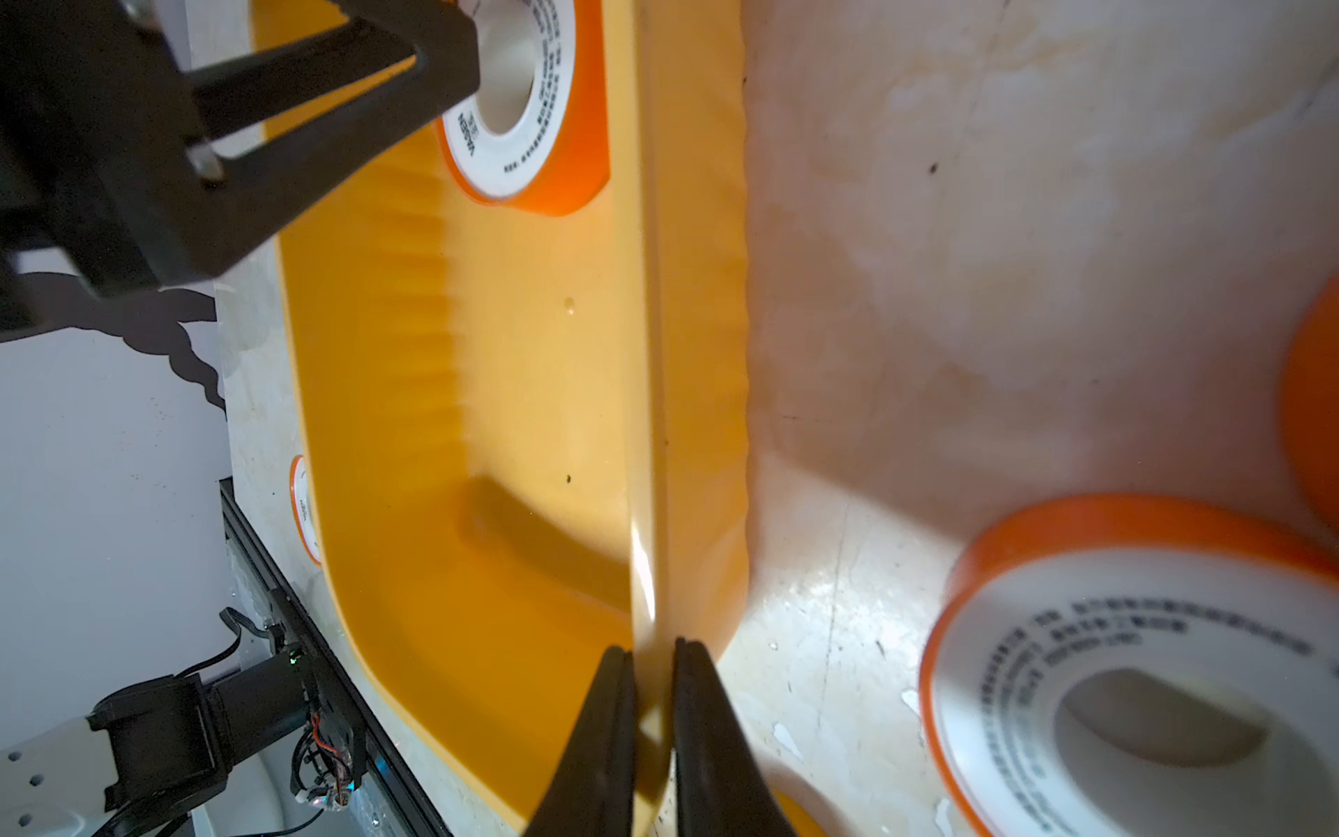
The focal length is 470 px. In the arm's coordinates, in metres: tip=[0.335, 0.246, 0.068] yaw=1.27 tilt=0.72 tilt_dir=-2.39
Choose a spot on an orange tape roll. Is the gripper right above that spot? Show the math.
Orange tape roll: at (523, 137)
Spot straight below the gripper: (726, 608)
Error right in the picture: about -0.069 m
Error up in the picture: about 0.117 m
Picture right, in the arm's axes = (cos(yaw), sin(yaw)) = (cos(1.27), sin(1.27)) = (0.296, 0.955)
Picture up, in the arm's axes = (-sin(yaw), cos(yaw)) = (-0.955, 0.296)
Move = error right * picture right + error up * picture up = -0.069 * (0.296, 0.955) + 0.117 * (-0.955, 0.296) = (-0.132, -0.031) m
New position = tip + move = (0.335, 0.246) + (-0.132, -0.031) = (0.203, 0.215) m
Distance to move = sqrt((-0.132)^2 + (-0.031)^2) = 0.136 m
Lined up (within 0.02 m)? 0.136 >= 0.02, so no
